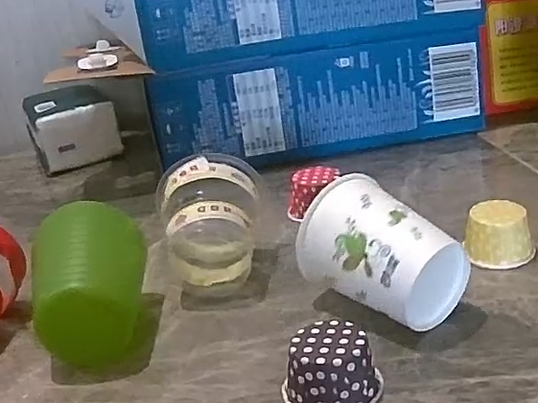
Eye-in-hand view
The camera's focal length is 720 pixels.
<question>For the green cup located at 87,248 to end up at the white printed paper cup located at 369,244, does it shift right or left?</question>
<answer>right</answer>
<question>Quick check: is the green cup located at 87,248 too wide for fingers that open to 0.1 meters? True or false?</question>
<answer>false</answer>
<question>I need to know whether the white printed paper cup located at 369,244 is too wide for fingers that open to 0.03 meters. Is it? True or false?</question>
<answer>true</answer>
